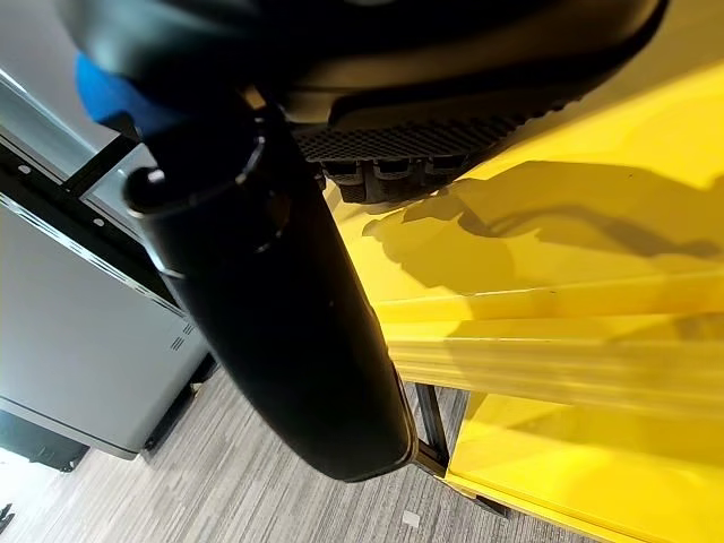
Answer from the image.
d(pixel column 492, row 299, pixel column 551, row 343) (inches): 1
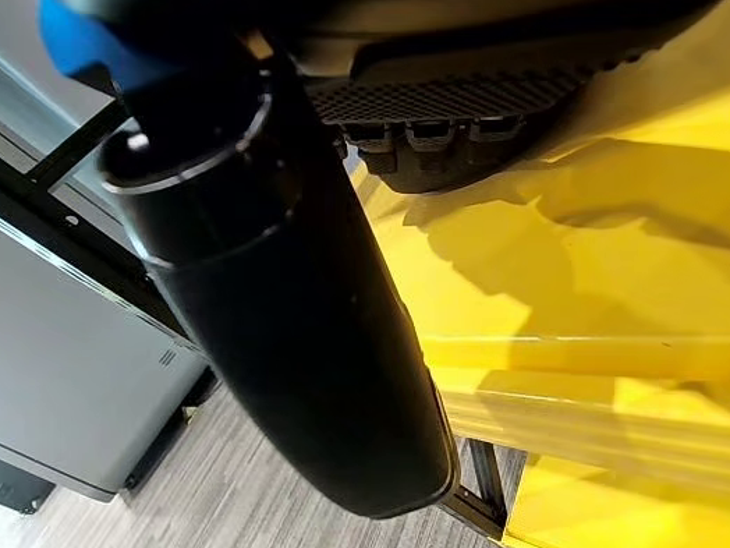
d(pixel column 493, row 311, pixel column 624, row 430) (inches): 2
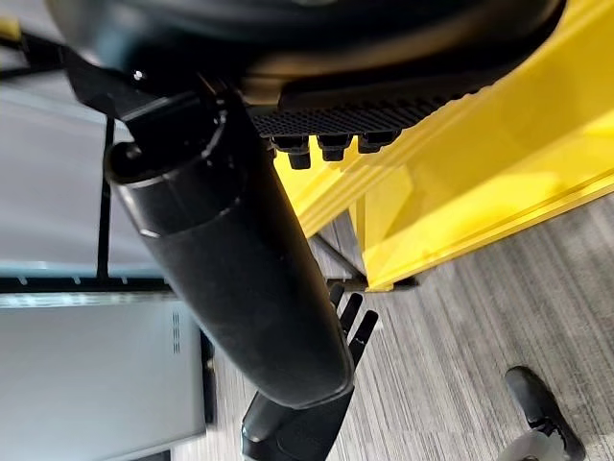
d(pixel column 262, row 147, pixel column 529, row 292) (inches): 29
